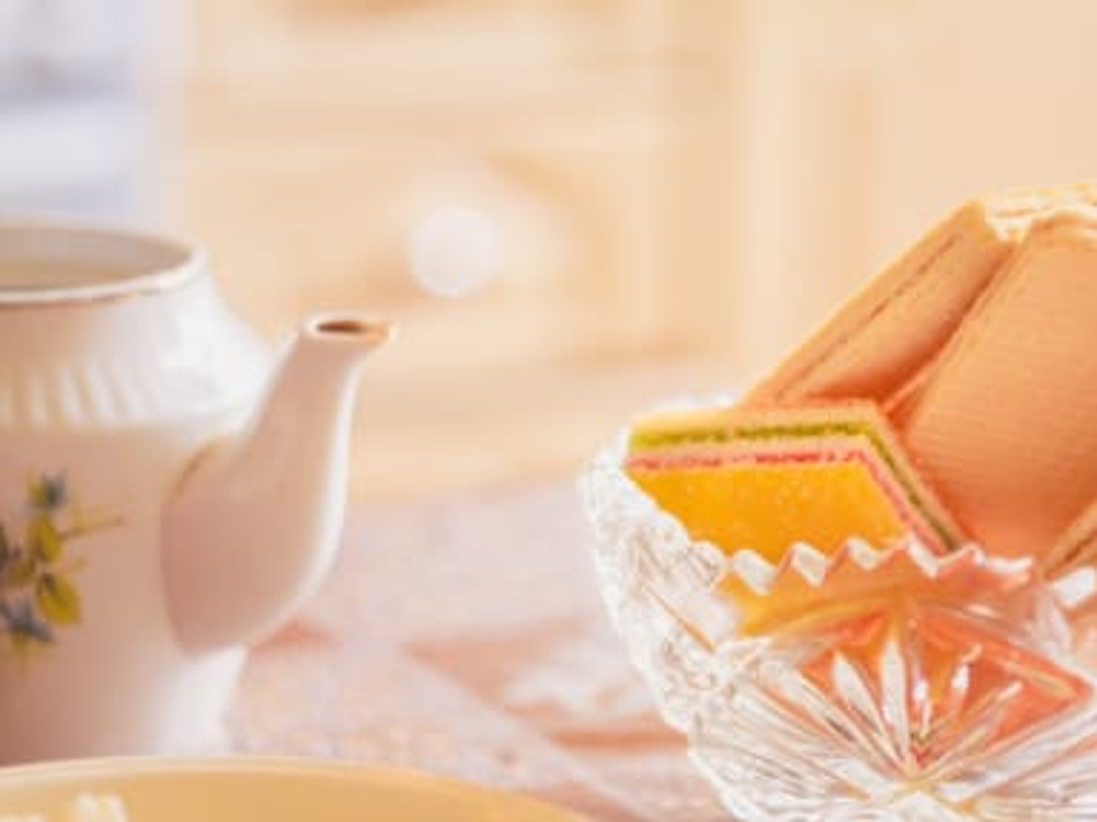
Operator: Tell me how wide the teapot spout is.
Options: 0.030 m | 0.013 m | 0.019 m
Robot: 0.030 m
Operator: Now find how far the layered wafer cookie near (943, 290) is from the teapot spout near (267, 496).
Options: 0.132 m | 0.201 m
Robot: 0.132 m
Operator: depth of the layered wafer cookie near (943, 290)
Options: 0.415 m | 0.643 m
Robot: 0.643 m
